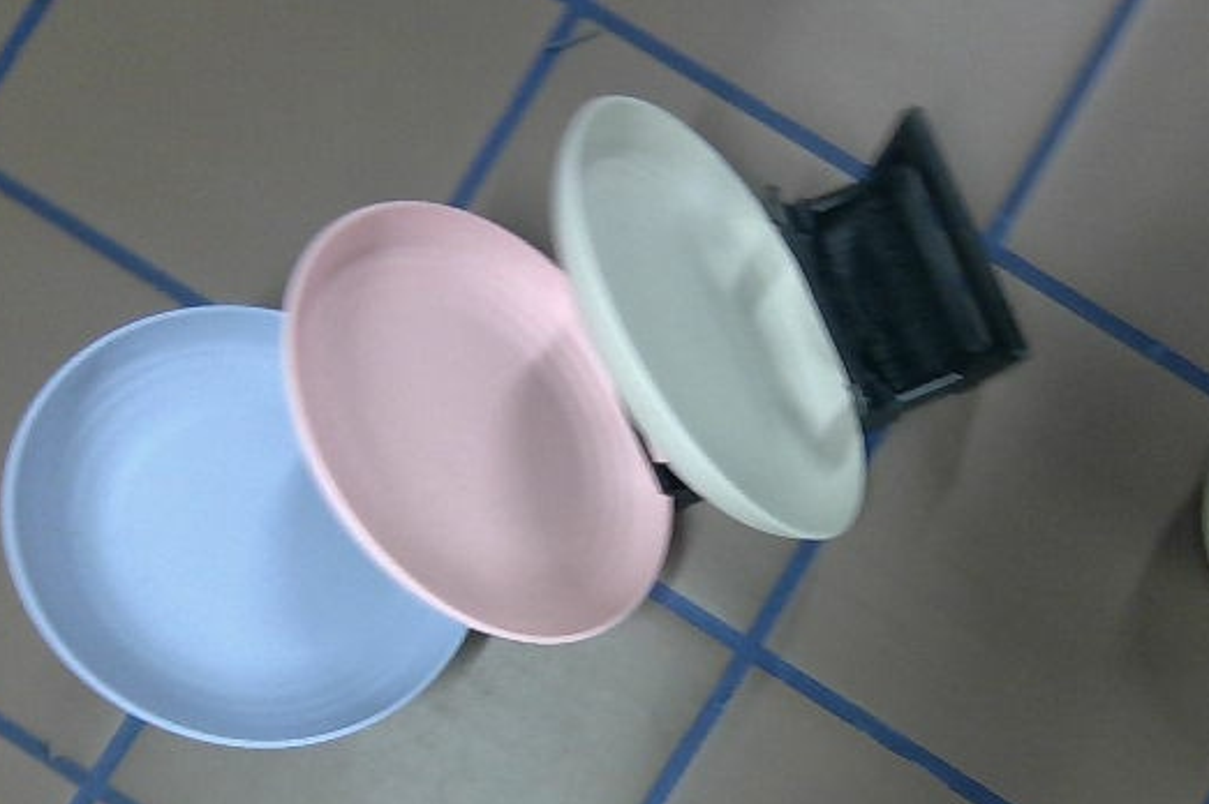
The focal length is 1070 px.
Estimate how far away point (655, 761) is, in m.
0.544
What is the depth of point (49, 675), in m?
0.541
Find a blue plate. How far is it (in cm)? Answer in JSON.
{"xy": [186, 567], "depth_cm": 51.2}
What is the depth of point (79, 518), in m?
0.492
